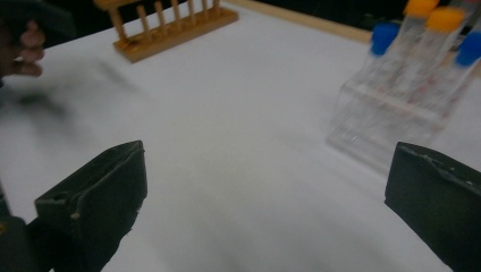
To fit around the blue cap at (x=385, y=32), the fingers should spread 0.6 inches.
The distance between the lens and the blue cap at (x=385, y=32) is 7.0 inches.
